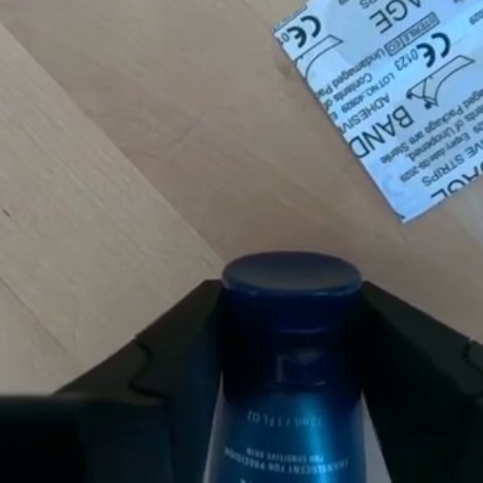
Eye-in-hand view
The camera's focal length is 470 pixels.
**how far up or down should you move the gripper, in its own frame, to line up on the white bandage strip at (465, 66)?**
Looks like 5.2 cm up.

**sideways move needed to align with the white bandage strip at (465, 66)?**
Estimate: 3.9 cm to the right.

**whats the distance gripper tips -> the dark blue tube at (291, 343)**
Approximately 2.2 cm.

**What forward distance along the gripper's pointing direction separates the fingertips from the white bandage strip at (465, 66)?**
1.5 cm more.

